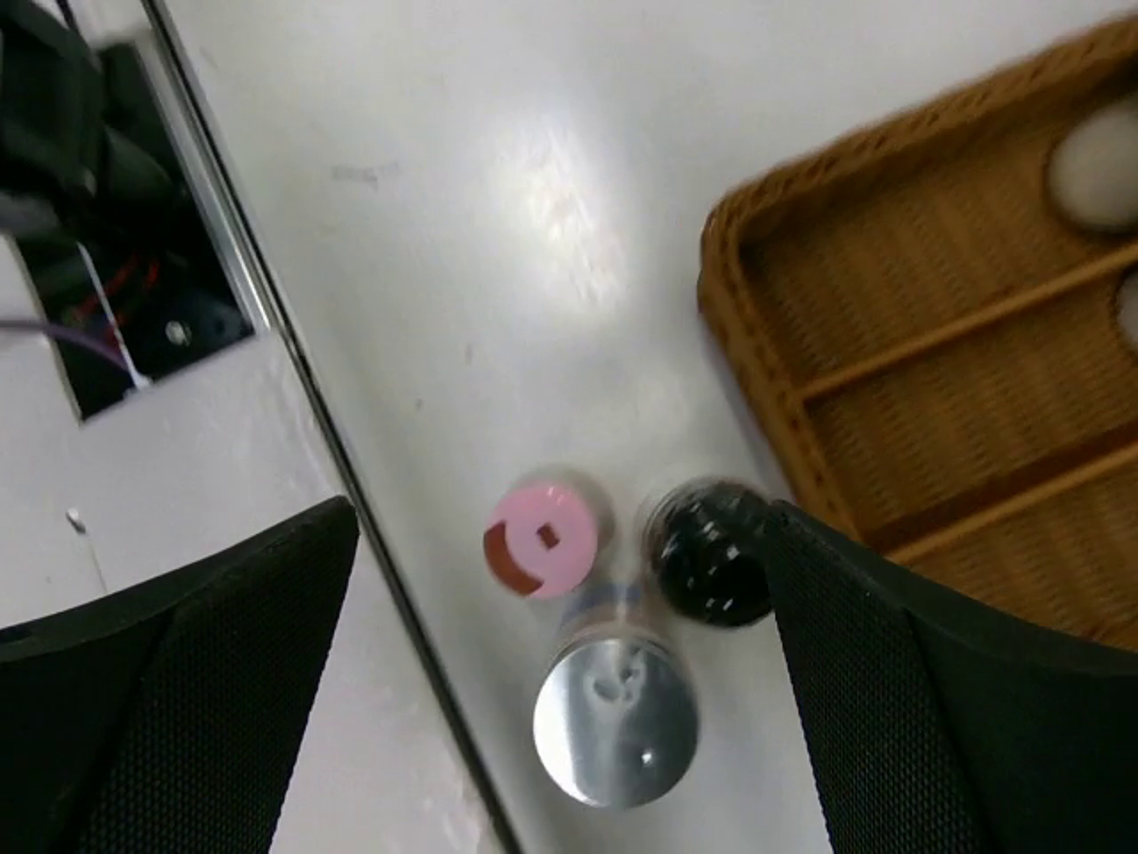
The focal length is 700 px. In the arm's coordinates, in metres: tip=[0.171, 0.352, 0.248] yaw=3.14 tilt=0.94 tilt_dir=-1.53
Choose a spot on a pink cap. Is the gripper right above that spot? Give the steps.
Pink cap: at (543, 538)
Going straight down, the gripper lands at: (601, 485)
Error right in the picture ≈ -0.019 m
Error up in the picture ≈ -0.018 m
Picture right, in the arm's axes = (cos(yaw), sin(yaw)) = (cos(3.14), sin(3.14)) = (-1.000, 0.002)
Picture up, in the arm's axes = (-sin(yaw), cos(yaw)) = (-0.002, -1.000)
Move = error right · picture right + error up · picture up = -0.019 · (-1.000, 0.002) + (-0.018) · (-0.002, -1.000) = (0.019, 0.018) m
Goal = tip + move = (0.171, 0.352) + (0.019, 0.018) = (0.190, 0.370) m
Length of the move = √(0.019² + 0.018²) = 0.026 m
Lined up (within 0.02 m)? 0.026 ≥ 0.02, so no
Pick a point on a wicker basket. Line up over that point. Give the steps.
Wicker basket: at (934, 365)
Going straight down, the gripper lands at: (601, 485)
Error right in the picture ≈ 0.180 m
Error up in the picture ≈ 0.065 m
Picture right, in the arm's axes = (cos(yaw), sin(yaw)) = (cos(3.14), sin(3.14)) = (-1.000, 0.002)
Picture up, in the arm's axes = (-sin(yaw), cos(yaw)) = (-0.002, -1.000)
Move = error right · picture right + error up · picture up = 0.180 · (-1.000, 0.002) + 0.065 · (-0.002, -1.000) = (-0.180, -0.065) m
Goal = tip + move = (0.171, 0.352) + (-0.180, -0.065) = (-0.009, 0.287) m
Length of the move = √((-0.180)² + (-0.065)²) = 0.191 m
Lined up already (within 0.02 m)? 0.191 ≥ 0.02, so no
